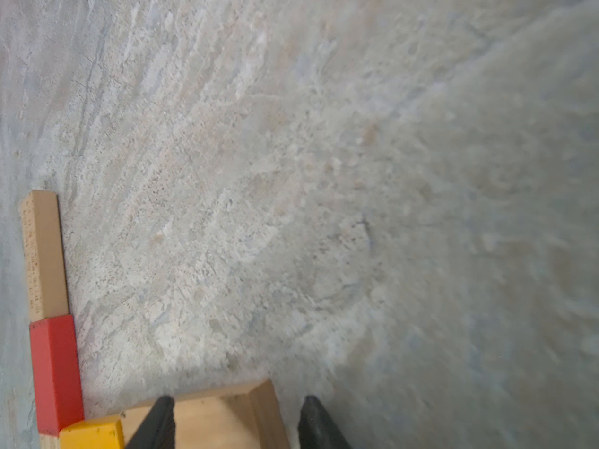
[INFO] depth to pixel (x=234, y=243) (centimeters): 11.5
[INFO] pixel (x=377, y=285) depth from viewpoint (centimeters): 9.2
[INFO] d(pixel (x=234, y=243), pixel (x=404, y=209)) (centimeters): 5.8
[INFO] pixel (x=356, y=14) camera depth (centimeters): 9.8
